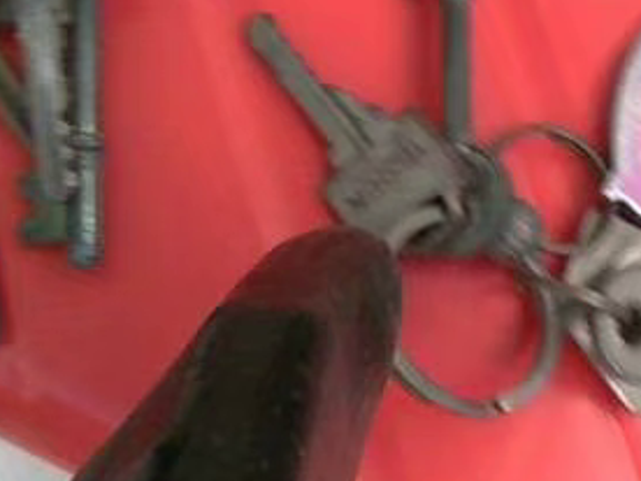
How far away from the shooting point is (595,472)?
0.506ft

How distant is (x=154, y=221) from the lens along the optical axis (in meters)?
0.153

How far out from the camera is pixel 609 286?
0.505 feet

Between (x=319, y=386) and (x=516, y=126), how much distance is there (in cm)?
10.4

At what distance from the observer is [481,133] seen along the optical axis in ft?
0.537

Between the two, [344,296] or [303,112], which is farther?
[303,112]

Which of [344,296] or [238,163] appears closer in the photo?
[344,296]

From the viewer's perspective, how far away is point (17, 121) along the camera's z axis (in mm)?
152

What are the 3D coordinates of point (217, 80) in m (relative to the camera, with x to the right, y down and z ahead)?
(-0.017, -0.026, 0.160)

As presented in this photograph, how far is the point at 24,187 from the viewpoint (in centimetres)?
15.1

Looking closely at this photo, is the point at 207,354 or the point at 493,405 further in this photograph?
the point at 493,405

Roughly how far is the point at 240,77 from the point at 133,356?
0.158ft

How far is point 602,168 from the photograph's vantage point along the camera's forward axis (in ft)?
0.544

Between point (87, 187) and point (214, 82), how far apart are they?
0.088ft

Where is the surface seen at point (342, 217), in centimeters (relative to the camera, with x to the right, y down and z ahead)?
(0.4, -0.4, 15.5)

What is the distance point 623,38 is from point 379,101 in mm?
50

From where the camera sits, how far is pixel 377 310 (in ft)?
0.331

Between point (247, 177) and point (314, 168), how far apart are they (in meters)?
0.011

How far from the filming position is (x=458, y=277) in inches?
6.24

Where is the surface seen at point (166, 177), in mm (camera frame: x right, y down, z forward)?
(-24, -10, 155)

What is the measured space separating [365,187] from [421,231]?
0.039 ft
